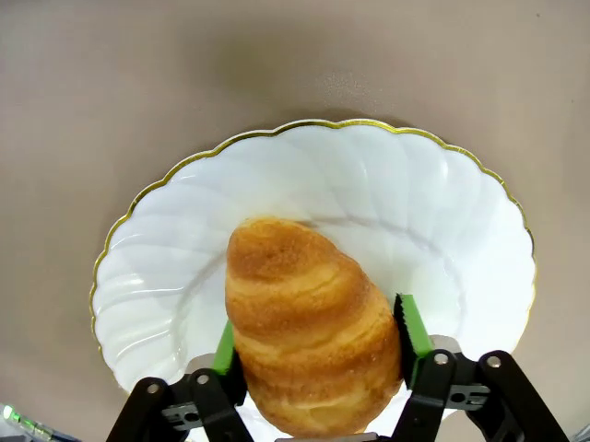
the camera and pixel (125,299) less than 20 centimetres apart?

yes

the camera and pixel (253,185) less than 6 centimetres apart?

no

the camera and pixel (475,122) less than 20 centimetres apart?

yes

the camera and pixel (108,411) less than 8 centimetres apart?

no

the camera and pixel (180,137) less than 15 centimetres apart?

yes

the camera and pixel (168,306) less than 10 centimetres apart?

no

